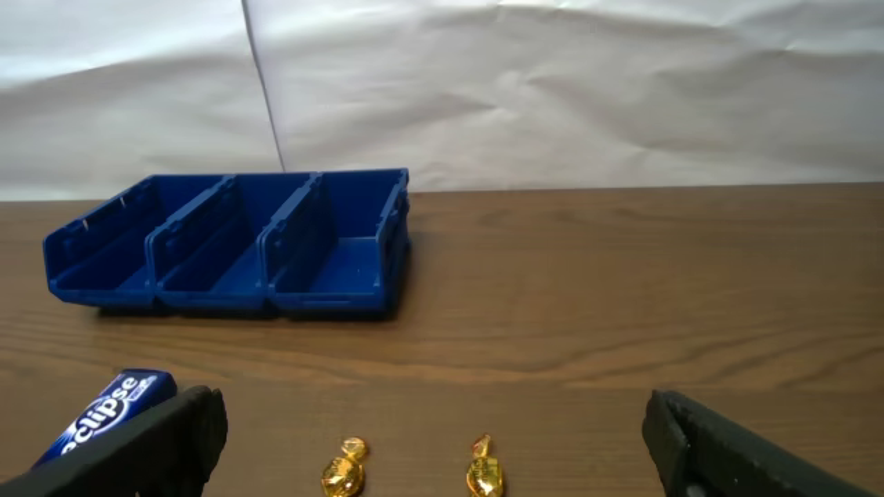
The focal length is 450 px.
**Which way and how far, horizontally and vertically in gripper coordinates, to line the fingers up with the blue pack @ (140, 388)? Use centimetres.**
20.3 cm to the left, 14.8 cm down.

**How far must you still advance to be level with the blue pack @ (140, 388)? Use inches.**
5.7 in.

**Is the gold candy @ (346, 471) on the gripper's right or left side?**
Left.

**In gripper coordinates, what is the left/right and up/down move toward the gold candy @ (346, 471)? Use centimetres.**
5.5 cm to the left, 15.7 cm down.

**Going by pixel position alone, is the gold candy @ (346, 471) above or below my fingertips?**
Below.

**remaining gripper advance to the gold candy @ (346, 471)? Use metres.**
0.092 m.

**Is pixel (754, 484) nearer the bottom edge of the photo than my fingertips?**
Yes.

